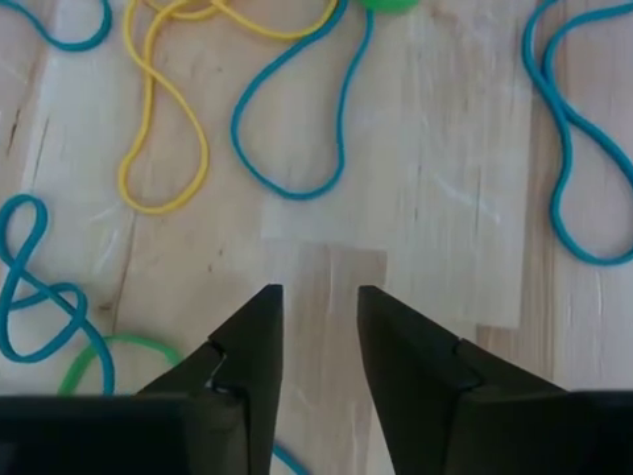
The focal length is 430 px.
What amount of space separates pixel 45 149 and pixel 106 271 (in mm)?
51

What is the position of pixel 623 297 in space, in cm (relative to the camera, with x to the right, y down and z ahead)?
(9.6, 1.9, 14.1)

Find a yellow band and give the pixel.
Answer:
[166, 119]

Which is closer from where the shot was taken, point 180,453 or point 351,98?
point 180,453

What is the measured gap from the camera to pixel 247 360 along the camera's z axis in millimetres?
66

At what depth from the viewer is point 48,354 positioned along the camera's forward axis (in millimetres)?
134

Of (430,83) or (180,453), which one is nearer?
(180,453)

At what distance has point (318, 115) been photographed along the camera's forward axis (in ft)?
0.492

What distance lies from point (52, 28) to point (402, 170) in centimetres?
14.3

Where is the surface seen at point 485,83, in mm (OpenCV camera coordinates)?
(58, -53, 151)

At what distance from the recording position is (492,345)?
5.47 inches

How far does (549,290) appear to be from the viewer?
0.462 ft

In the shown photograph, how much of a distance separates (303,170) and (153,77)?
0.215 ft

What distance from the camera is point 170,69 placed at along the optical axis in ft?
0.503

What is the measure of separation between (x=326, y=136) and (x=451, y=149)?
0.139ft

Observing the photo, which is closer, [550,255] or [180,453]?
[180,453]

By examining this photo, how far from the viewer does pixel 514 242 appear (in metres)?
0.143

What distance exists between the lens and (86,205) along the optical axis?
5.78 inches
